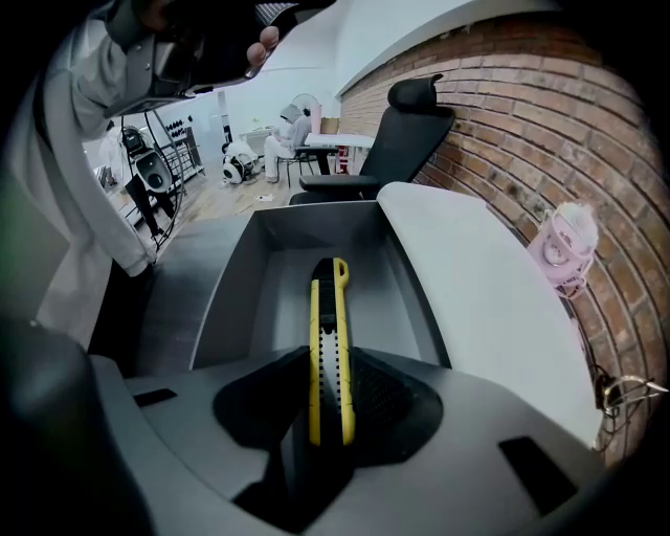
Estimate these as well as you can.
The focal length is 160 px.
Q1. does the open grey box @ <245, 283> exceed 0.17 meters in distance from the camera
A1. no

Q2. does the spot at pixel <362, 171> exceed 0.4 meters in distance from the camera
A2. yes

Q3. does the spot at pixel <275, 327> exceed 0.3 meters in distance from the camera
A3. no

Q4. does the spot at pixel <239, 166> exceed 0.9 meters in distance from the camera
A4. yes

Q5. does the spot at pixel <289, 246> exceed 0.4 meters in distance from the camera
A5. no

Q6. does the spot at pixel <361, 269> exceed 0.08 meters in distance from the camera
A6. yes

